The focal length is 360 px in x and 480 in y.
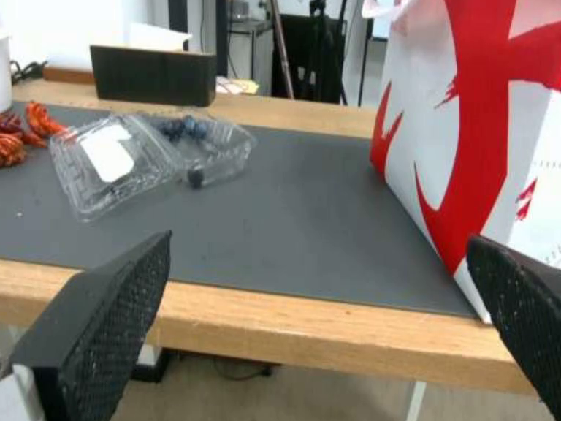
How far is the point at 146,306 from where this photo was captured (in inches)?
4.03

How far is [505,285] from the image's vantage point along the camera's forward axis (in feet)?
0.316

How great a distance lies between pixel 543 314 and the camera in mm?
82

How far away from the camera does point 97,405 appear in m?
0.078

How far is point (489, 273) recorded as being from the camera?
10.4cm

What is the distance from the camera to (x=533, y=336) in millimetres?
86

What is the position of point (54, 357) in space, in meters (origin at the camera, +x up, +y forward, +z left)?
(-0.021, 0.068, 0.044)

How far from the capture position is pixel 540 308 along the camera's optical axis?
0.274ft

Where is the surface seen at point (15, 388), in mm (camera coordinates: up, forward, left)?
(-24, 63, 47)

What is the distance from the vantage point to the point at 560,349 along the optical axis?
7.7cm

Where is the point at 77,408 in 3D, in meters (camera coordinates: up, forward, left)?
(-0.030, 0.071, 0.041)

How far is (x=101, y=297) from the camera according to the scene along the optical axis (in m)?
0.084
